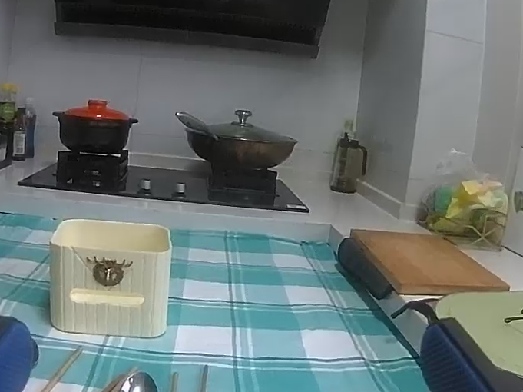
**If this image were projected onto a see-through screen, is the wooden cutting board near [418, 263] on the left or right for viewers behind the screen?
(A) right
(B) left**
(B)

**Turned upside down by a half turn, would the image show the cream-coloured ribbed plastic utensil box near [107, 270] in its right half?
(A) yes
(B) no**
(A)

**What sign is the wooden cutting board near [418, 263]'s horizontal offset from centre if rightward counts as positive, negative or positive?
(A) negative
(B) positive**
(B)

